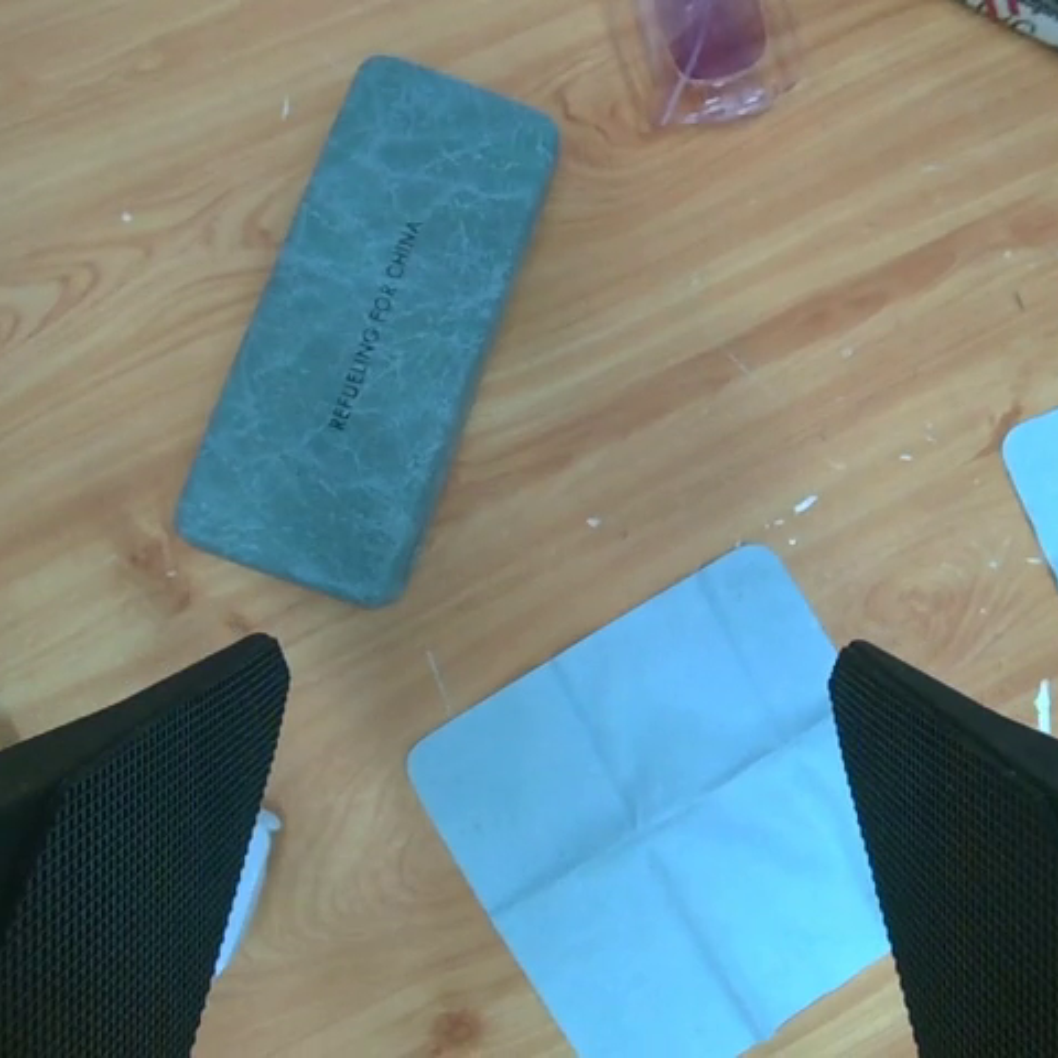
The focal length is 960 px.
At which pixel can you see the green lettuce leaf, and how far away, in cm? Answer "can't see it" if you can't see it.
can't see it

